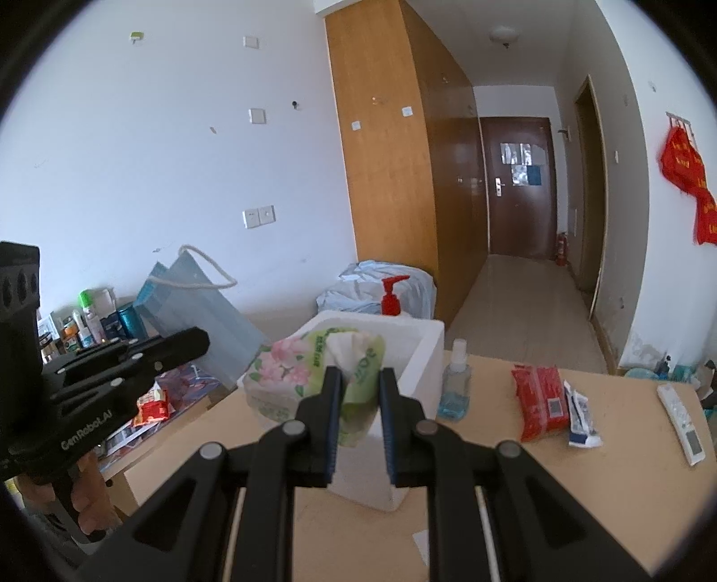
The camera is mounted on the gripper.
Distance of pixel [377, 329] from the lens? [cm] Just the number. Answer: 34.6
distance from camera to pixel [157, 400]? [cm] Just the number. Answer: 41.7
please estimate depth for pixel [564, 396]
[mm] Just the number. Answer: 301
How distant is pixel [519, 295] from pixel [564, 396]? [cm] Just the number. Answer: 239.8
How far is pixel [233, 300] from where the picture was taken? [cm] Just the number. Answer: 114.3
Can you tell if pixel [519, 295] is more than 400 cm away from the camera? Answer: No
